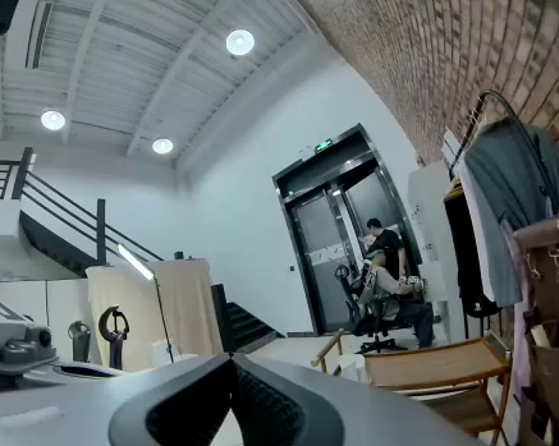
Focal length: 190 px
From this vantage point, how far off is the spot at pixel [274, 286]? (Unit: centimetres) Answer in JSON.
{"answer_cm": 362}
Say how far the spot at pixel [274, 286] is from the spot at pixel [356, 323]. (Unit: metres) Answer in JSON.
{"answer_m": 1.98}
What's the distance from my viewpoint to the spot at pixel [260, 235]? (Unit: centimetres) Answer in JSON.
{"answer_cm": 393}
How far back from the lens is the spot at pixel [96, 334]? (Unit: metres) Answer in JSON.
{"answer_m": 1.41}
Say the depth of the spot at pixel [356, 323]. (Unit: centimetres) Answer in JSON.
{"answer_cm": 189}
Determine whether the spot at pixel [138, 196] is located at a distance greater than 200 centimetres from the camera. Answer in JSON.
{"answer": true}
